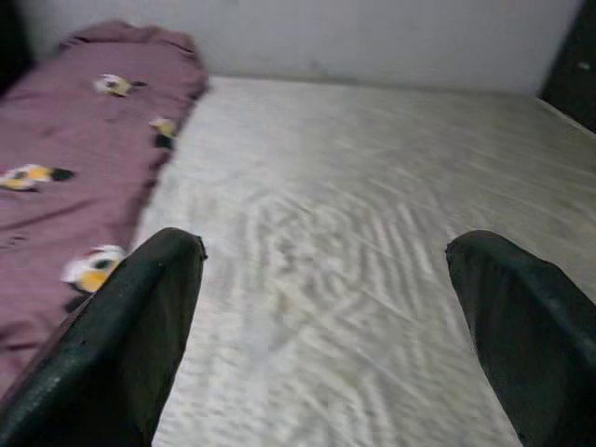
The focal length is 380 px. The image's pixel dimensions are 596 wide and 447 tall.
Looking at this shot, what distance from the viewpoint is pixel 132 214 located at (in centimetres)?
66.8

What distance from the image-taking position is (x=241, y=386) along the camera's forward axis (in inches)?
17.87

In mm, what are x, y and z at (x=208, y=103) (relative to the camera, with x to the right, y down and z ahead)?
(-273, -347, 1138)

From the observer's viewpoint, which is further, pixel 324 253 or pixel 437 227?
pixel 437 227

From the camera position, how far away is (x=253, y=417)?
425 mm

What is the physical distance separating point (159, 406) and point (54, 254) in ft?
1.979

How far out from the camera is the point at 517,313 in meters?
0.074

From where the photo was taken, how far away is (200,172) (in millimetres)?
830

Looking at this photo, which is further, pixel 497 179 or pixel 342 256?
pixel 497 179

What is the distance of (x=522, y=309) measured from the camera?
0.073 m

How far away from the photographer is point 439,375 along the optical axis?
48.1 centimetres

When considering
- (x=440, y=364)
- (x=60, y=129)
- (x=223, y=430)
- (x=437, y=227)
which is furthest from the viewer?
(x=60, y=129)

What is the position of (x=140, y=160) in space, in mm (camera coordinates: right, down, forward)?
(-335, -124, 801)

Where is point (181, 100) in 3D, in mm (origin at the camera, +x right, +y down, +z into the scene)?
(-332, -336, 1066)

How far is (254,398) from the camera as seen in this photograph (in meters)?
0.443

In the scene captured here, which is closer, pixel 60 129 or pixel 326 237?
pixel 326 237

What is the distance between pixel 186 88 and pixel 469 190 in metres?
0.825

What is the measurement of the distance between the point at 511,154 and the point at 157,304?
113.4cm

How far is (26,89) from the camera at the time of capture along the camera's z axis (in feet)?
3.352

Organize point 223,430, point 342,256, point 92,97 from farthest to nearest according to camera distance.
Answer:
point 92,97
point 342,256
point 223,430

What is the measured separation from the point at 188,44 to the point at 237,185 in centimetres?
72.7

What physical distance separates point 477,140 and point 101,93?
1062 millimetres

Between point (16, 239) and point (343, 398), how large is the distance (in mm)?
547
